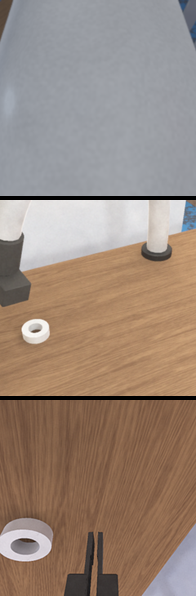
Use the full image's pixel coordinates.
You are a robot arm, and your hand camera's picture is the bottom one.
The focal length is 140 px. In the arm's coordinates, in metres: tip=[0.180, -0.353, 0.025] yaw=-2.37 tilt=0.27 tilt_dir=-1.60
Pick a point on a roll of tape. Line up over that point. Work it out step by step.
Roll of tape: at (23, 548)
Going straight down, the gripper lands at: (90, 501)
Offset right in the picture: about -0.092 m
Offset up in the picture: about -0.057 m
Picture right, in the arm's axes = (cos(yaw), sin(yaw)) = (cos(-2.37), sin(-2.37)) = (-0.717, -0.697)
Picture up, in the arm's axes = (-sin(yaw), cos(yaw)) = (0.697, -0.717)
Move = offset right * picture right + offset up * picture up = -0.092 * (-0.717, -0.697) + (-0.057) * (0.697, -0.717) = (0.026, 0.105) m
Target = tip + move = (0.180, -0.353) + (0.026, 0.105) = (0.206, -0.248) m
Distance to move = sqrt(0.026^2 + 0.105^2) = 0.108 m
Lined up already (within 0.02 m)? 0.108 >= 0.02, so no
